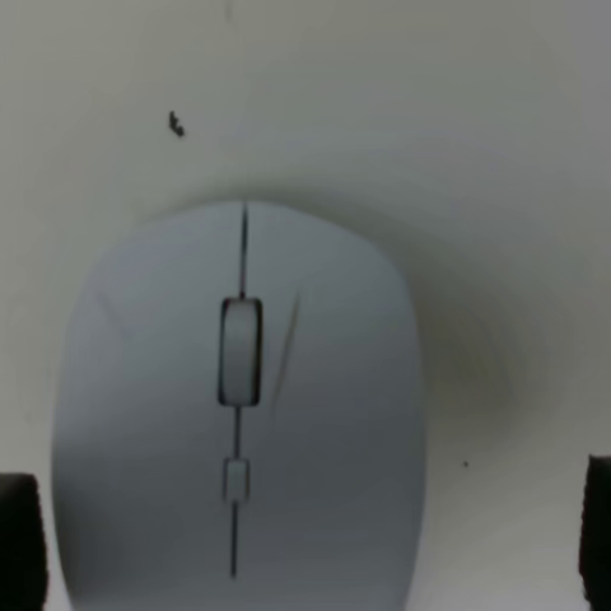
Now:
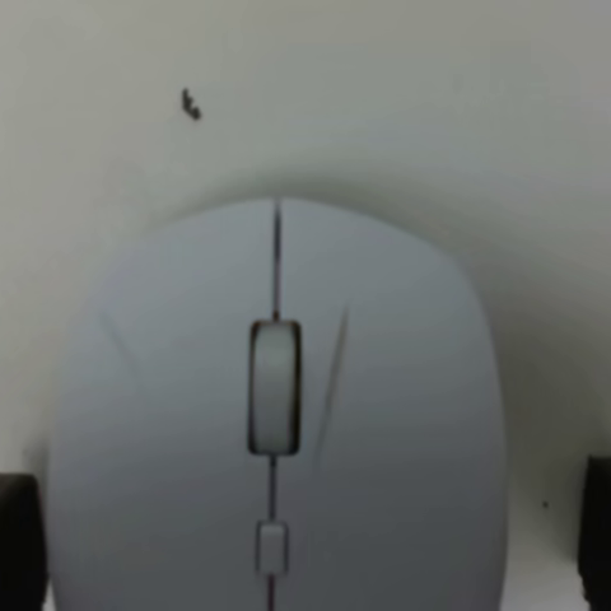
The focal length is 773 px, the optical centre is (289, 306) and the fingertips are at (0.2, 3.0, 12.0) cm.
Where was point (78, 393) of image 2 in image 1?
[80, 354]
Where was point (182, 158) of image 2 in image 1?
[168, 168]
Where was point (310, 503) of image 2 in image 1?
[266, 442]
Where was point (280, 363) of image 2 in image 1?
[245, 332]
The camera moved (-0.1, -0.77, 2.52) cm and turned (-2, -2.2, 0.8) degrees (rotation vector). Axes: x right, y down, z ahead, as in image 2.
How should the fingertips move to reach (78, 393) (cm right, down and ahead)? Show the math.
Match in image 1: (80, 354)
Lens distortion: small
With the camera's turn undone = (80, 354) rotated by (2, 2.2, -0.8) degrees = (112, 329)
Disparity in y = 329 - 393 = -64 px
Pixels from centre = 329 - 306 = 23 px
Depth = (focal length * move down - pixels from centre * move ahead) / disparity = (773 * (-0.77) - 23 * 2.52) / (-64) = (-595.21 - 57.96) / (-64) = -653.17 / (-64) = 10.2 cm
Right of the camera = (x - centre x) * depth / focal length = (78 - 289) * 10.2 / 773 = -2.8 cm
Down from the camera = (y - centre y) * depth / focal length = (393 - 306) * 10.2 / 773 = 1.1 cm
From the fingertips = (right, down, depth) - fingertips = (-2.8, 1.1, 10.2) - (0.2, 3.0, 12.0) = (-3.0, -1.9, -1.8) cm
Is that point where the fingertips would close? no
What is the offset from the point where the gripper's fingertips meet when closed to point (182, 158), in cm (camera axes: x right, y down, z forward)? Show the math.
Match in image 1: (168, 168)
Lens distortion: small
With the camera's turn undone = (168, 168) rotated by (2, 2.2, -0.8) degrees = (195, 142)
Disparity in y = 142 - 158 = -16 px
Pixels from centre = 142 - 306 = -164 px
Depth = (focal length * move down - pixels from centre * move ahead) / disparity = (773 * (-0.77) - (-164) * 2.52) / (-16) = (-595.21 - (-413.28)) / (-16) = -181.93 / (-16) = 11.4 cm
Right of the camera = (x - centre x) * depth / focal length = (182 - 289) * 11.4 / 773 = -1.6 cm
Down from the camera = (y - centre y) * depth / focal length = (158 - 306) * 11.4 / 773 = -2.2 cm
From the fingertips = (right, down, depth) - fingertips = (-1.6, -2.2, 11.4) - (0.2, 3.0, 12.0) = (-1.8, -5.2, -0.6) cm
Is that point where the fingertips would close? no
